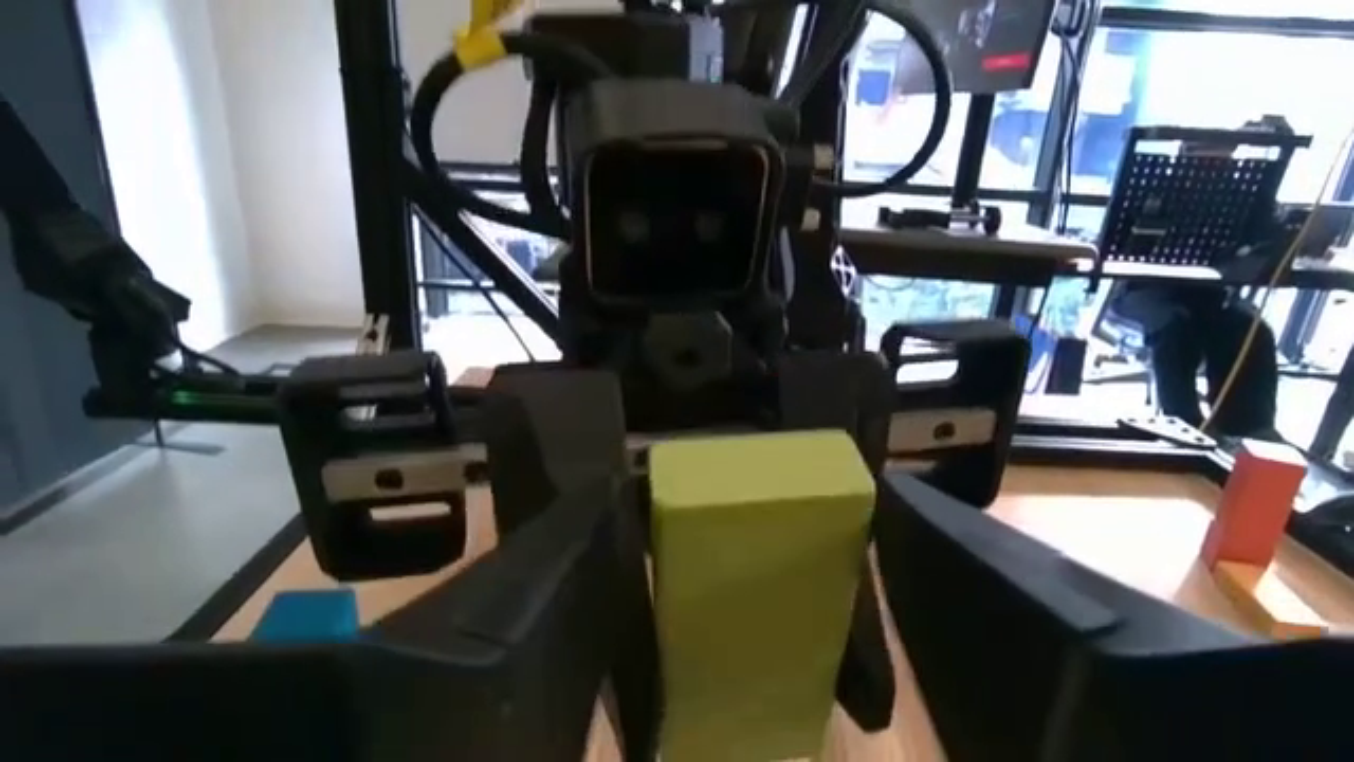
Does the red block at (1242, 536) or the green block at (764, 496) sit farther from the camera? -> The red block
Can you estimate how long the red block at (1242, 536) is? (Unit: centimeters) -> 8.5cm
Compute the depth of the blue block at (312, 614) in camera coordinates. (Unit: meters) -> 0.261m
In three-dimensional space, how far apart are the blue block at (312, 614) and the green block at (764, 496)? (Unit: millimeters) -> 240mm
